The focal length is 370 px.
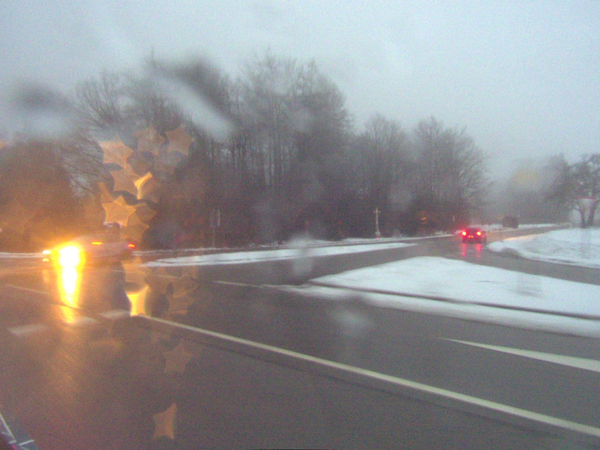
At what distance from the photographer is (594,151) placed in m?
17.2

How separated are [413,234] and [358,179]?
183 feet

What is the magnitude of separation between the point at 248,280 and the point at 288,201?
3252 cm

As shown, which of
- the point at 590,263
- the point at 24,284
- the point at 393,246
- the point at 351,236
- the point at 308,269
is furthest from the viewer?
the point at 351,236

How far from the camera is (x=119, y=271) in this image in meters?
14.1

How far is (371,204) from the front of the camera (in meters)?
54.8

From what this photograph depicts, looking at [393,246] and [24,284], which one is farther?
[393,246]

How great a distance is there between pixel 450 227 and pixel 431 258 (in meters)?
51.8

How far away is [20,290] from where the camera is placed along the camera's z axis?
31.2 ft

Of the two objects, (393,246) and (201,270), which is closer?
(201,270)

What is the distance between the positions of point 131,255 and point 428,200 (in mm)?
46348

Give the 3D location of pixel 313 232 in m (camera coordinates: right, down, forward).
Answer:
(1.61, 0.83, 45.02)

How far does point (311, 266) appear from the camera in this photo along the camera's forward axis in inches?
573

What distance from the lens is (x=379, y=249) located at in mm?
26550

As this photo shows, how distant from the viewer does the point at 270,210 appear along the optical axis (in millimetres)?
43188

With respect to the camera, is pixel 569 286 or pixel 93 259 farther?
pixel 93 259

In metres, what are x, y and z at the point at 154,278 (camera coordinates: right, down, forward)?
(-4.66, 1.67, 11.89)

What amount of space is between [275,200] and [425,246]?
32444mm

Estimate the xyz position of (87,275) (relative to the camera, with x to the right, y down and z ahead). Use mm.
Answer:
(-7513, 1724, 13050)

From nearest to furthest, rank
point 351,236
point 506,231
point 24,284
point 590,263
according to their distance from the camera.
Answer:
1. point 24,284
2. point 590,263
3. point 506,231
4. point 351,236

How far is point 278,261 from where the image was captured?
708 inches

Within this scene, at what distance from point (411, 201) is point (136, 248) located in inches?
1822

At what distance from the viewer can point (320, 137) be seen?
198cm
